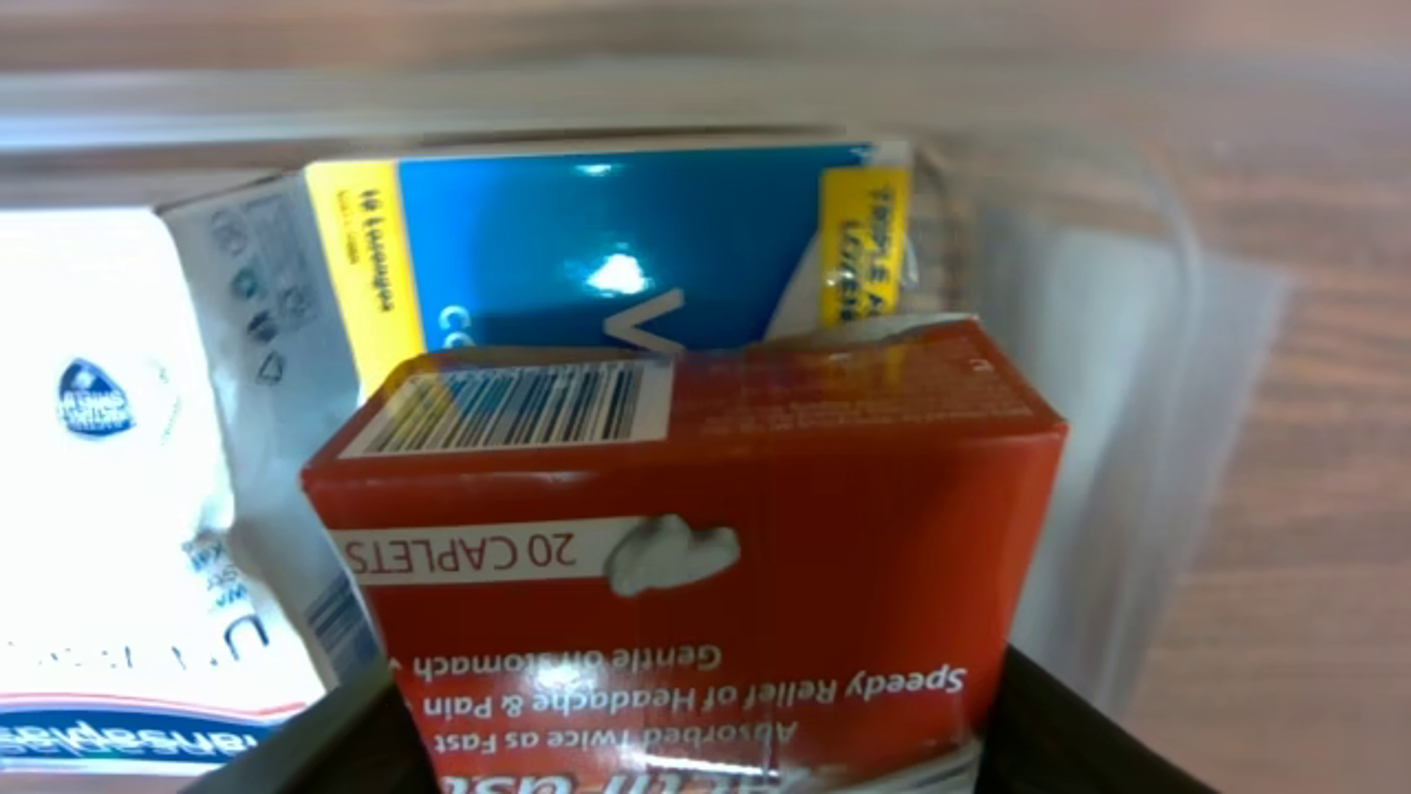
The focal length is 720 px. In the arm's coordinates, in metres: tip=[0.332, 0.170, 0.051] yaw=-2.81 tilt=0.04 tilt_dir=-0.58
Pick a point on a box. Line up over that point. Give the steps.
Box: at (688, 550)
Going straight down, the gripper lands at: (707, 447)
Offset right in the picture ~ -0.001 m
Offset up in the picture ~ 0.032 m, after correcting for the viewing angle (in raw pixels, the point is below the landing spot)
Picture right, in the arm's axes = (cos(yaw), sin(yaw)) = (cos(-2.81), sin(-2.81)) = (-0.946, -0.326)
Picture up, in the arm's axes = (-sin(yaw), cos(yaw)) = (0.326, -0.946)
Move = offset right * picture right + offset up * picture up = -0.001 * (-0.946, -0.326) + 0.032 * (0.326, -0.946) = (0.011, -0.030) m
Target = tip + move = (0.332, 0.170) + (0.011, -0.030) = (0.343, 0.140) m
Length of the move = sqrt(0.011**2 + (-0.030)**2) = 0.032 m
Lined up already (within 0.02 m)? 0.032 >= 0.02, so no
